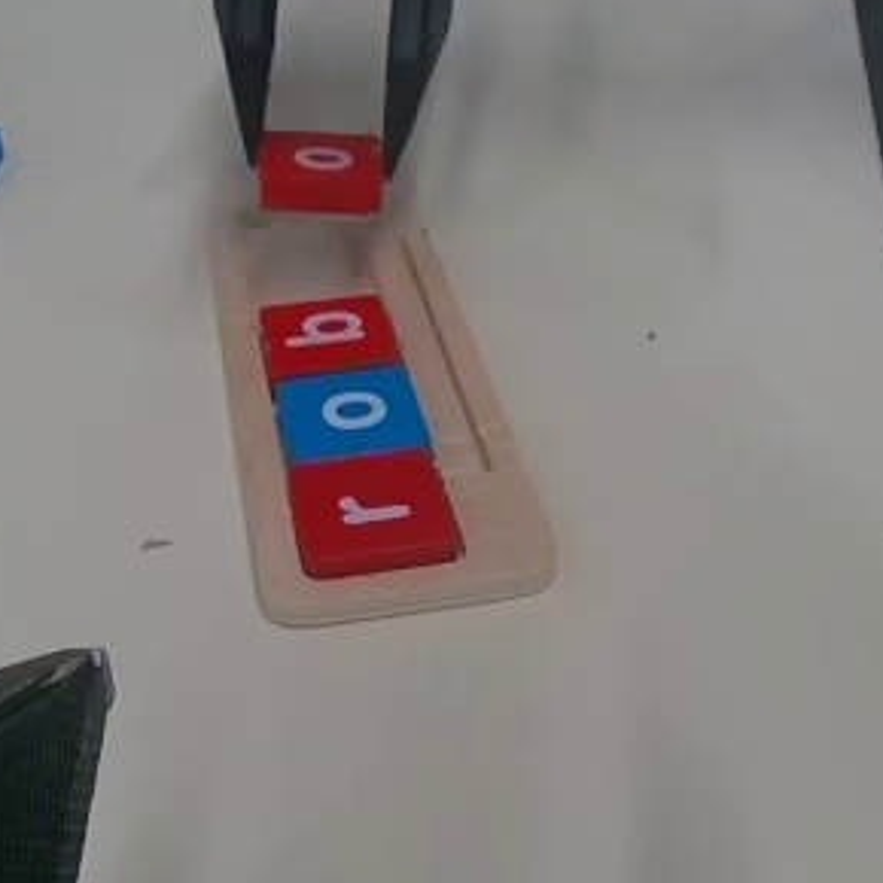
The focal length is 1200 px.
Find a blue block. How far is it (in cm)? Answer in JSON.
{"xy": [345, 415], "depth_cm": 28.9}
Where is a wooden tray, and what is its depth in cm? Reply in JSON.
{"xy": [272, 263], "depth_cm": 35.4}
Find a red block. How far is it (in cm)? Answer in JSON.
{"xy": [372, 516], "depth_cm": 26.2}
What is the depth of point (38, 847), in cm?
8.5
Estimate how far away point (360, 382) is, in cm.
29.9
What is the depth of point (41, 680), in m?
0.091
